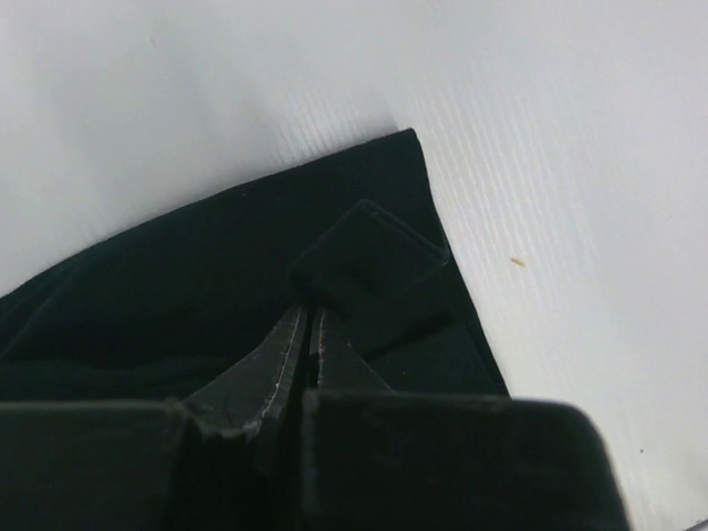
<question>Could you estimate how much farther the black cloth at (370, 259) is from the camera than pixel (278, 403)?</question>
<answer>It's 81 millimeters farther away.</answer>
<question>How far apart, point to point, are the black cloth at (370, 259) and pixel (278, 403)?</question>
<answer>They're about 86 millimeters apart.</answer>
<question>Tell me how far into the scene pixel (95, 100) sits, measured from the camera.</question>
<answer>It's roughly 185 millimeters from the lens.</answer>
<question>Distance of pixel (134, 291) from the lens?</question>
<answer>197 millimeters, roughly.</answer>
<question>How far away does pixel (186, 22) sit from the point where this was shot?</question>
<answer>It's 185 millimeters away.</answer>
